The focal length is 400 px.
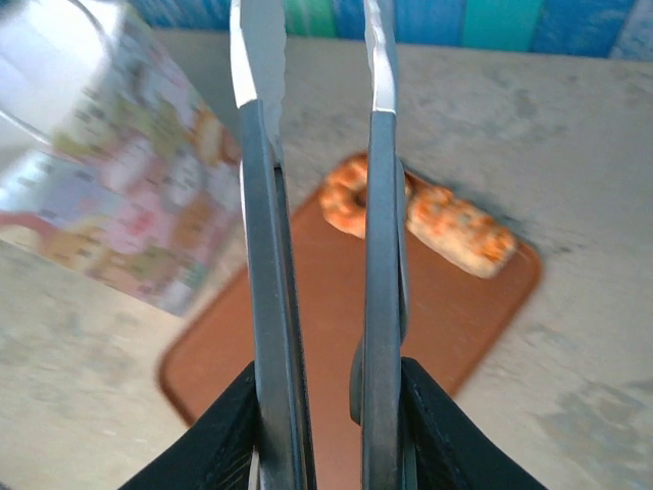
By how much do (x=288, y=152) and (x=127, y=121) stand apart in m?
0.26

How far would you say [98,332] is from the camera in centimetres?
50.3

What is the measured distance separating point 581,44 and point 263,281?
0.61 meters

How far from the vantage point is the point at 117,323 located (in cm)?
50.3

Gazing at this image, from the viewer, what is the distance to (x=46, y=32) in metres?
0.36

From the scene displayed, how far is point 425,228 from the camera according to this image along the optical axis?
0.42m

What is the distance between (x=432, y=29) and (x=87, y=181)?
49.8cm

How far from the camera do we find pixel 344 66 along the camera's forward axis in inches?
23.28

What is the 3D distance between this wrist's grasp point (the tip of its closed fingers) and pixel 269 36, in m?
0.11

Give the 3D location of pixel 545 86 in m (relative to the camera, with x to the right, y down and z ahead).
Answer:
(0.279, -0.200, 0.506)

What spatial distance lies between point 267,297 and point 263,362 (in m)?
0.01

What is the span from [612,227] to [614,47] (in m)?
0.25

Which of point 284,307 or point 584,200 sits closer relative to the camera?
point 284,307

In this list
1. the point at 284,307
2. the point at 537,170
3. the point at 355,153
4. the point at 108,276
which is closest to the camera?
the point at 284,307

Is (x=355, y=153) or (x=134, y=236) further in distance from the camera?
(x=355, y=153)

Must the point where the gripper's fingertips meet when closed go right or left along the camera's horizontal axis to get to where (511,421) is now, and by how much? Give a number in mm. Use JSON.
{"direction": "right", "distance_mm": 173}

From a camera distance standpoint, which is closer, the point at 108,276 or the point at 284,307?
the point at 284,307

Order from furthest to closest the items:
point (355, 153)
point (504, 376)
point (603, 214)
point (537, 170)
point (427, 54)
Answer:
point (427, 54) → point (355, 153) → point (537, 170) → point (603, 214) → point (504, 376)

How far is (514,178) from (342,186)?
0.20 metres

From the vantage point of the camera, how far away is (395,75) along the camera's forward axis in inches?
4.94

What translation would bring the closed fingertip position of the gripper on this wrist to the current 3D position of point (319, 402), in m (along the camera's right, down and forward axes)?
(-0.008, 0.132, 0.315)

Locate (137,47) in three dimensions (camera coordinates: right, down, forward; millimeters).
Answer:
(-150, -155, 314)

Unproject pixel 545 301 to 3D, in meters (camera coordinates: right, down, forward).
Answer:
(0.224, 0.060, 0.407)

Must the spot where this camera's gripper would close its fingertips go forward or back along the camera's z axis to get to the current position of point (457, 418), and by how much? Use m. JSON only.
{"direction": "back", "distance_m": 0.031}

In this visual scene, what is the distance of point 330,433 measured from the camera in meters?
0.40

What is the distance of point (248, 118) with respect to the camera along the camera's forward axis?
109 millimetres

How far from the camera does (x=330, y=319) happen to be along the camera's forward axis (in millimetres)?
443
